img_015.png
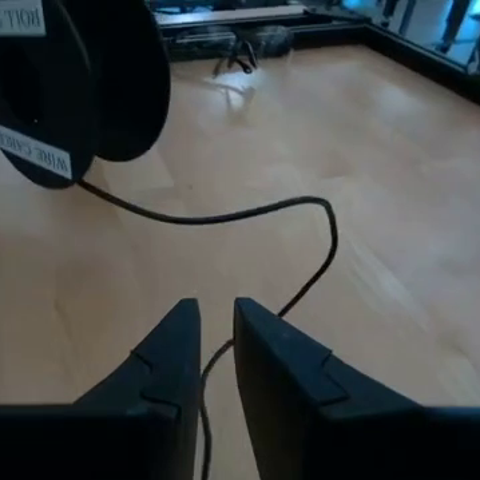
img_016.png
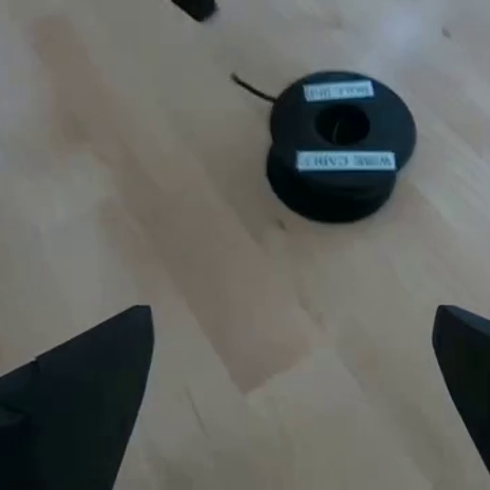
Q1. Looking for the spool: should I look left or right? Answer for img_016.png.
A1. right

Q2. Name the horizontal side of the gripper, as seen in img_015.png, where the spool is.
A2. left

